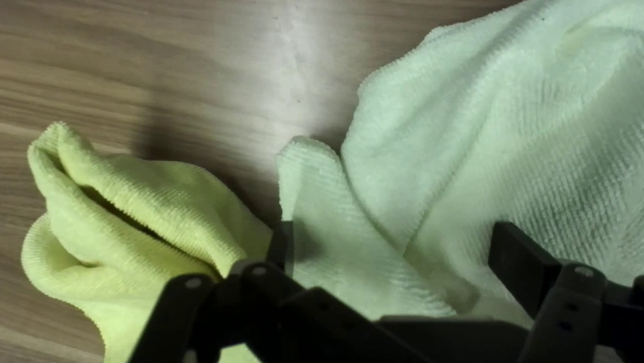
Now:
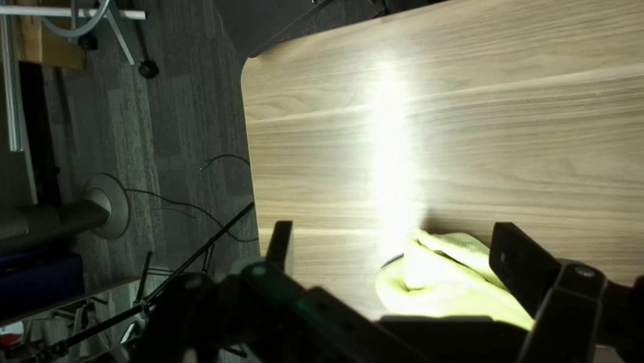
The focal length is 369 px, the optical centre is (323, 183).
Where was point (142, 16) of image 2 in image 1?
out of view
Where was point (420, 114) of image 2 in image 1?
out of view
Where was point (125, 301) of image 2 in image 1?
out of view
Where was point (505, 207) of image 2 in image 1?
[294, 131]
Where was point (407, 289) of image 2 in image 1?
[72, 262]
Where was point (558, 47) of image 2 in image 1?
out of view
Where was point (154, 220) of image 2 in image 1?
out of view
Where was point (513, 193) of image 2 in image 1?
[312, 105]
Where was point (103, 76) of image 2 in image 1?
out of view
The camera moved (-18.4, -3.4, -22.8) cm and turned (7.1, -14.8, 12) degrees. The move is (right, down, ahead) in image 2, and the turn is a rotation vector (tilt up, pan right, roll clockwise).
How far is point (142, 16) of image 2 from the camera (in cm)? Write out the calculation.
In image 1: out of view, so can't triangulate
Depth by eye: about 155.4 cm
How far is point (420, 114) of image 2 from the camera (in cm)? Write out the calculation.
In image 1: out of view, so can't triangulate
Depth by eye: about 47.0 cm
